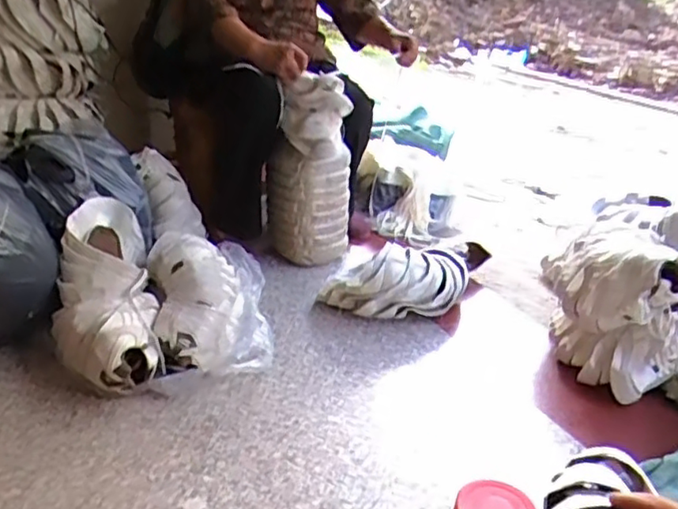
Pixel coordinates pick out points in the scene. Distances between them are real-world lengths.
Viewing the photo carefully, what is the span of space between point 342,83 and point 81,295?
2.385 feet

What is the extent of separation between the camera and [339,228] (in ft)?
5.476

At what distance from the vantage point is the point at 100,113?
1823 millimetres

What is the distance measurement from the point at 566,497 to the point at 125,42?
6.031 ft

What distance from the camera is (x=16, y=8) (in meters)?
1.514

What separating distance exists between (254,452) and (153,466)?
0.159 meters

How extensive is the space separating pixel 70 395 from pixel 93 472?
207 millimetres

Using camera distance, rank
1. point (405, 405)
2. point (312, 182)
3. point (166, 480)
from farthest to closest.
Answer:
point (312, 182)
point (405, 405)
point (166, 480)

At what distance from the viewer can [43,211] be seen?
4.168ft

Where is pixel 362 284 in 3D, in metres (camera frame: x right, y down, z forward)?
(0.051, 0.067, 1.387)

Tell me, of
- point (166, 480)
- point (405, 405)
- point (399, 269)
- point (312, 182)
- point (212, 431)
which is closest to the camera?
point (166, 480)

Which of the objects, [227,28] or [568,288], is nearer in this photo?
[568,288]

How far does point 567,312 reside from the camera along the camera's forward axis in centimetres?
130.2

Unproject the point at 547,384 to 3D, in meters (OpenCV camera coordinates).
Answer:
(0.426, 0.266, 1.288)

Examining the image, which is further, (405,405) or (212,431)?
(405,405)

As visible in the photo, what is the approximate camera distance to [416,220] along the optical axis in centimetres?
196.8

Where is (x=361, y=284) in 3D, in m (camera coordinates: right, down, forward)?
(0.050, 0.065, 1.385)

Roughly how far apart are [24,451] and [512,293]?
1220 millimetres

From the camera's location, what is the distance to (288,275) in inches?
64.27

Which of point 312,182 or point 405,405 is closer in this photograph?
point 405,405

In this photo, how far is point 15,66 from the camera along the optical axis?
156.8 centimetres

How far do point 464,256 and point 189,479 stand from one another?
959mm

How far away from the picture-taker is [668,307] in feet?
3.859
